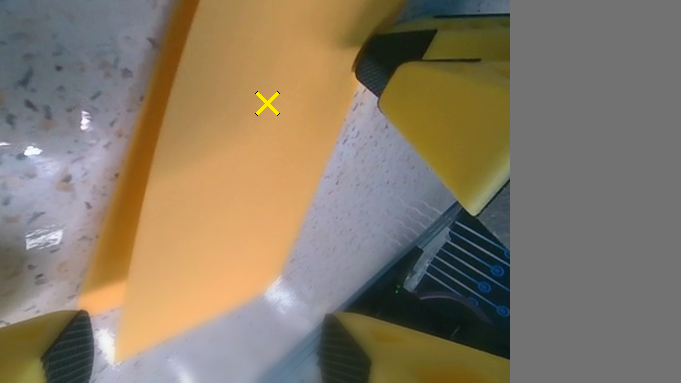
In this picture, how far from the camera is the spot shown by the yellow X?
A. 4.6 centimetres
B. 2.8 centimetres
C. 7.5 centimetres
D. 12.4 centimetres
D
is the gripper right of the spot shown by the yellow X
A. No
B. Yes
A
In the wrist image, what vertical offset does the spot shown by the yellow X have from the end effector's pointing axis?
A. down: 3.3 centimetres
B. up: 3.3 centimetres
B
